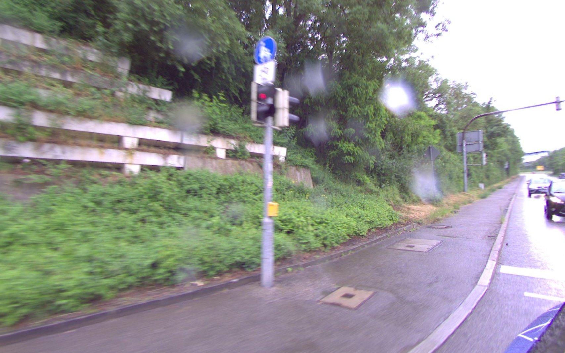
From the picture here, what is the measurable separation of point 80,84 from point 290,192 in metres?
5.68

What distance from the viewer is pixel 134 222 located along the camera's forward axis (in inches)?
223

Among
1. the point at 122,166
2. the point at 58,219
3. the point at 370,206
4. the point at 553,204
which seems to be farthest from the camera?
the point at 553,204

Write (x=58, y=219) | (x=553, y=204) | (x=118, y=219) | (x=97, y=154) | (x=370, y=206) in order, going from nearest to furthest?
(x=58, y=219) < (x=118, y=219) < (x=97, y=154) < (x=370, y=206) < (x=553, y=204)

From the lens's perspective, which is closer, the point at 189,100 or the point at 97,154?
the point at 97,154

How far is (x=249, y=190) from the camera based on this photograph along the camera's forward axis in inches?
313

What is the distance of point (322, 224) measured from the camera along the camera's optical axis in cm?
734

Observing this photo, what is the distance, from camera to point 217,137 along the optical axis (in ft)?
28.2

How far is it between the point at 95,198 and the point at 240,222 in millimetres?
2686

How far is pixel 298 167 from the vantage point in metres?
10.7

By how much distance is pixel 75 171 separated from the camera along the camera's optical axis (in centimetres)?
607

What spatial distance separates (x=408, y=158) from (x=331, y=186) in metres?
8.76

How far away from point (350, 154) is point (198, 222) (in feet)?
25.4

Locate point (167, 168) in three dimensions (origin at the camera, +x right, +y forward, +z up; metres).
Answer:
(-2.60, 7.28, 0.17)

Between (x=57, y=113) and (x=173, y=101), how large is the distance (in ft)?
11.3

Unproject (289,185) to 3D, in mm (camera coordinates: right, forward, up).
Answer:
(194, 9669, -255)

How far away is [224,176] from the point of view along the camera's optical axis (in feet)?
26.0

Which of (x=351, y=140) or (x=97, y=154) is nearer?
(x=97, y=154)

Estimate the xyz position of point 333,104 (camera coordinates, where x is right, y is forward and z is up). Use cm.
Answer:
(205, 1341, 282)

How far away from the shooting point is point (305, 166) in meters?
11.0

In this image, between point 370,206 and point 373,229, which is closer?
point 373,229

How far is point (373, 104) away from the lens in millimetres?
12196

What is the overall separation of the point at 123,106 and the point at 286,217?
4.31 m
